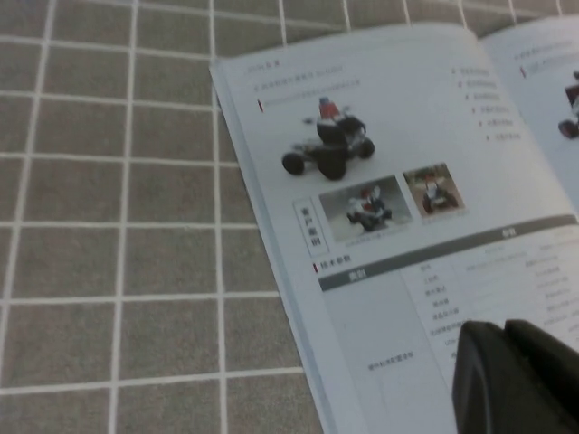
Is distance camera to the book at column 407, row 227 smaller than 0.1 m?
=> nope
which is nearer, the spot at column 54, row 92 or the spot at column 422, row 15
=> spot at column 54, row 92
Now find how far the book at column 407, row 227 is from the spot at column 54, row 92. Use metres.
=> 0.22
